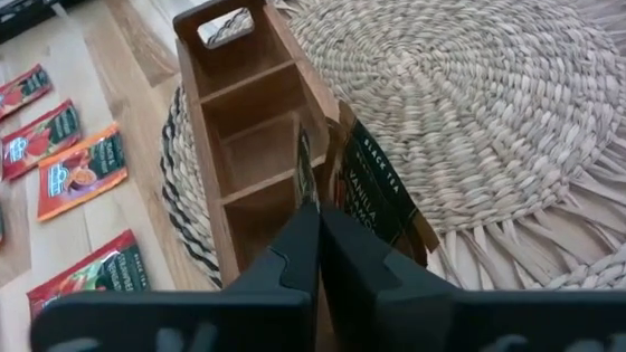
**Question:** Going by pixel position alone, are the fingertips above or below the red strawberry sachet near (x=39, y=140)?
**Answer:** Below.

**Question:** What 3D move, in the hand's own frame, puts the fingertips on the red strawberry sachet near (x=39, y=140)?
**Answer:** 23.4 centimetres left, 4.9 centimetres down, 21.7 centimetres forward.

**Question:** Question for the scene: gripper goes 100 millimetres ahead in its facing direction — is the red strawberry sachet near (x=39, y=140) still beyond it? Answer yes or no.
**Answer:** Yes.

